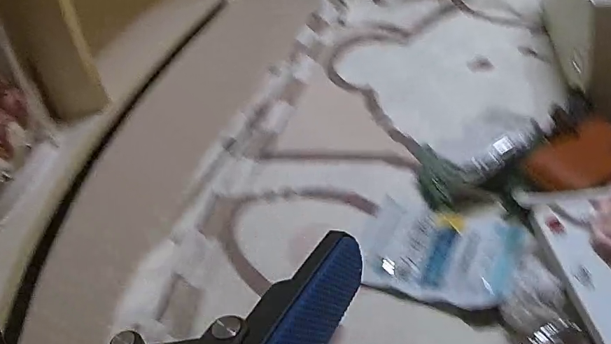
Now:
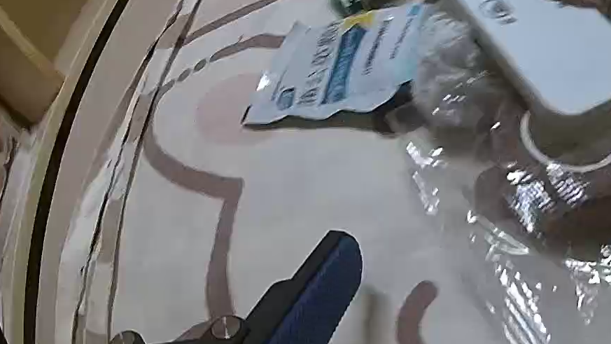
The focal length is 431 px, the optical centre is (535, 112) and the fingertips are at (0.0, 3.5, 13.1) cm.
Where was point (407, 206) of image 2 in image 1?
out of view
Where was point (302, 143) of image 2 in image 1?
[404, 315]
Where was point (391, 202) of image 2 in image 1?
out of view
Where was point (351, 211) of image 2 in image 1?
out of view
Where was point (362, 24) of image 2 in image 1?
[455, 228]
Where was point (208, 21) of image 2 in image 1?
[293, 148]
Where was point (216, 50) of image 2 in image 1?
[304, 185]
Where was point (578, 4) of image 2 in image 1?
out of view
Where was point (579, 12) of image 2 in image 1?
out of view
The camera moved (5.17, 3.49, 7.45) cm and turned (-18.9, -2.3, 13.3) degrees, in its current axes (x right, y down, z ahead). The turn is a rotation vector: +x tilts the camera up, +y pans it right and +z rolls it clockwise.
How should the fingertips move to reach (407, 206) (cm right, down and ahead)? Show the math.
In image 1: out of view, so can't triangulate
Depth ~ 13.7 cm
Right of the camera ~ -4.3 cm
Down from the camera ~ 3.1 cm
Offset = (right, down, depth) - fingertips = (-4.3, 3.1, 13.7) - (0.0, 3.5, 13.1) = (-4.3, -0.4, 0.6) cm
If I closed now, would that point be between the fingertips? maybe
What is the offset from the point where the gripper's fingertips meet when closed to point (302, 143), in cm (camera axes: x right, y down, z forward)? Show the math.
In image 1: (404, 315)
Lens distortion: too large to triangulate
Depth ~ 16.0 cm
Right of the camera ~ -9.7 cm
Down from the camera ~ 1.3 cm
Offset = (right, down, depth) - fingertips = (-9.7, 1.3, 16.0) - (0.0, 3.5, 13.1) = (-9.7, -2.2, 2.9) cm
If I closed now, would that point be between the fingertips? no
